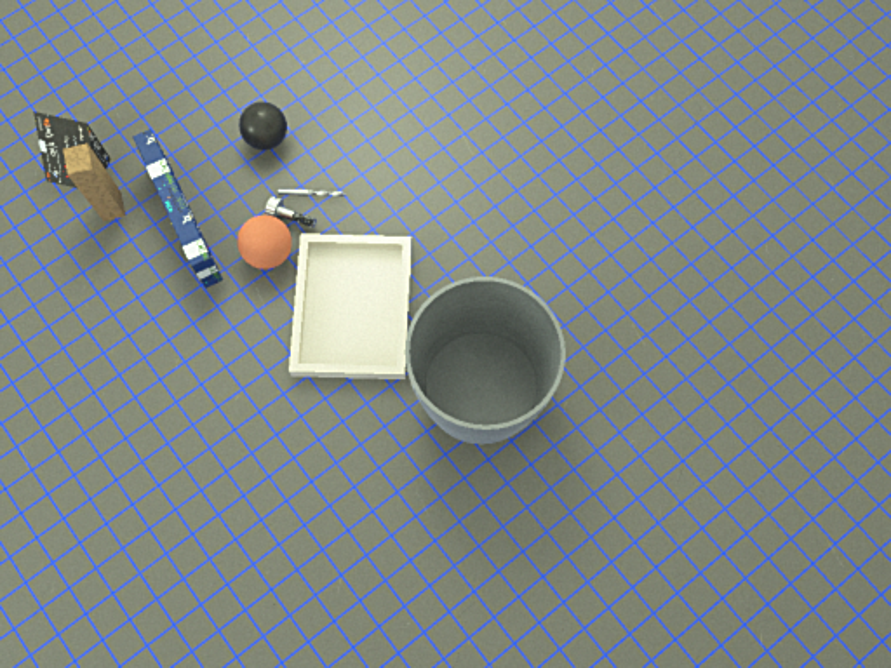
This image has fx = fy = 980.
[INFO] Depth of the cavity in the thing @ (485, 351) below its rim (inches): 3.5
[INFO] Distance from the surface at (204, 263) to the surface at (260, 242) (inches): 1.8
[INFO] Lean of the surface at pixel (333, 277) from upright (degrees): 90
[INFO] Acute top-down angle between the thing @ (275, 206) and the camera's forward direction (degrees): 69
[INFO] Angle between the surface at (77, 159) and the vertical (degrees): 90
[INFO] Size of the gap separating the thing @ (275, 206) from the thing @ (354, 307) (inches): 0.3
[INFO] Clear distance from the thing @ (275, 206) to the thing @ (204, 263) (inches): 2.0
